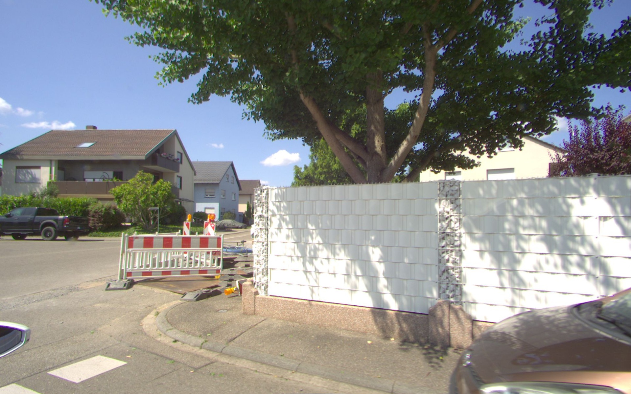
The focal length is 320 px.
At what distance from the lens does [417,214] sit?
4.17 meters

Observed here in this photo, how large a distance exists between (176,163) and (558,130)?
35.0 m

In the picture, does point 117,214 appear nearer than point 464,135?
No

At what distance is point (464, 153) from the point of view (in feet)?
22.4

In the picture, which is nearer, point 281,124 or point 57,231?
point 281,124

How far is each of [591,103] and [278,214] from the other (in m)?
5.76

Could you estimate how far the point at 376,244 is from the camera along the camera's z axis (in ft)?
14.3

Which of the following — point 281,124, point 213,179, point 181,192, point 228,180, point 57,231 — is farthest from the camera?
point 228,180

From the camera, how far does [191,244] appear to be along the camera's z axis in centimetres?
763

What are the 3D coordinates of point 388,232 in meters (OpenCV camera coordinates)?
(0.97, 0.38, 4.30)

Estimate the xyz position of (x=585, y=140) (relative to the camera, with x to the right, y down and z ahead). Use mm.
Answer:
(9589, -2154, 11457)

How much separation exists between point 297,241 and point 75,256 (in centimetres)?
960

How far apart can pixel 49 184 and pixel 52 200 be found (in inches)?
115

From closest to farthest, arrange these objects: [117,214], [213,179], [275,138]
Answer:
[275,138] → [117,214] → [213,179]

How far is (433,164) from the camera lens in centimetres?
690

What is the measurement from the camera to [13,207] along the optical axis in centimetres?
2424

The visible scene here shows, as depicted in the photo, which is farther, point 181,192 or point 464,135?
point 181,192

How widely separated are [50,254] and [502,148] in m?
14.1

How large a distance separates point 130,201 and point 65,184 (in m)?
10.7

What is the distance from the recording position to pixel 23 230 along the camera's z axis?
20095 millimetres

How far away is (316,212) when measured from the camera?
15.6ft

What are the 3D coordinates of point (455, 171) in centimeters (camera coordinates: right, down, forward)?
(315, -68, 729)

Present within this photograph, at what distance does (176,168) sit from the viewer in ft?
114
